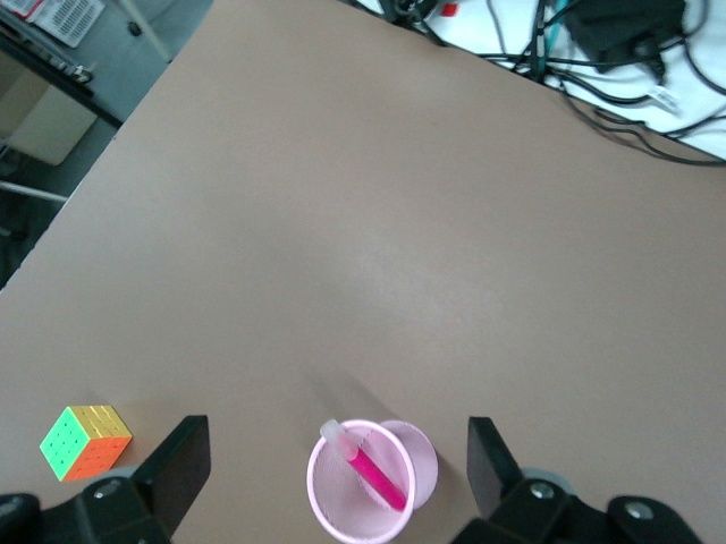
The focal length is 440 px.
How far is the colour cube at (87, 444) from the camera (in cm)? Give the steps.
True size ≈ 8.9 cm
Opposite edges: (66, 408), (103, 471)
Size in pixels = √((103 - 66)² + (471 - 408)²) = 73 px
Distance from the camera = focal length × true size / size in pixels = 440 × 8.9 / 73 = 53.6 cm
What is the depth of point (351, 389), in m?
0.46
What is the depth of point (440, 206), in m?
0.47
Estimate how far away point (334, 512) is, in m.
0.35
